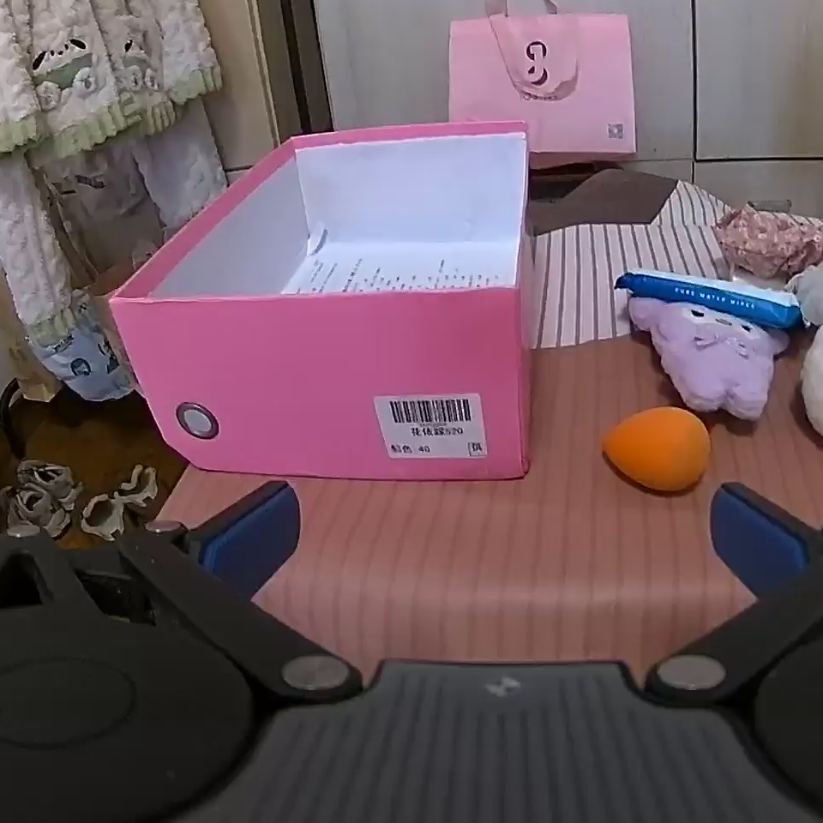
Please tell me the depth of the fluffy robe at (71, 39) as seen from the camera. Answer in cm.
79.0 cm
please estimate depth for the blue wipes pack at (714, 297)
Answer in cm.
37.6 cm
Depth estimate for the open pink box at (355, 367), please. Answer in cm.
27.8 cm
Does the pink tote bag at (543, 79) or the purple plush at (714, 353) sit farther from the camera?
the pink tote bag
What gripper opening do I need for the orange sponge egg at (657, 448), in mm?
53 mm
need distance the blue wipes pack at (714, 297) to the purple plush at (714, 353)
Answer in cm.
6.4 cm
